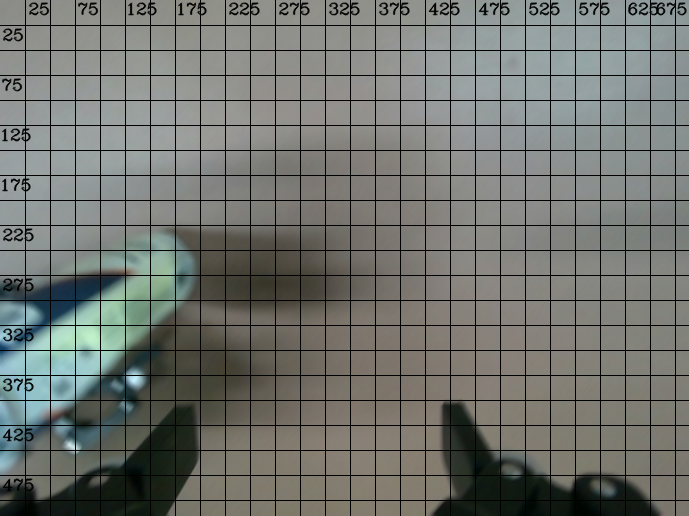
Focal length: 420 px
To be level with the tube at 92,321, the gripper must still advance 10 cm.
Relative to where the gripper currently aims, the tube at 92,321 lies 15 cm to the left and 1 cm up.
